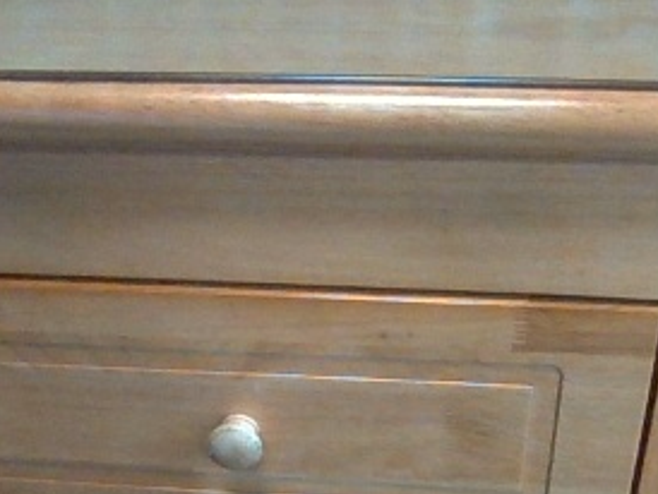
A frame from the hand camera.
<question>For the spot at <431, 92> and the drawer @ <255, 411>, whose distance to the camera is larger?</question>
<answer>drawer @ <255, 411></answer>
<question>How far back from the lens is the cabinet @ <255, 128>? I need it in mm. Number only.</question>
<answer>373</answer>
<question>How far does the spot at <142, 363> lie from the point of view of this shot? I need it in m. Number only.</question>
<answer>0.44</answer>
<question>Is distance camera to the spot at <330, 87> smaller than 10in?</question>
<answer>No.</answer>
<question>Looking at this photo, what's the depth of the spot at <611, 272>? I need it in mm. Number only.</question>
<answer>391</answer>
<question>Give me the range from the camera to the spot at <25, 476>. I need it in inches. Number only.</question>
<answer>19</answer>
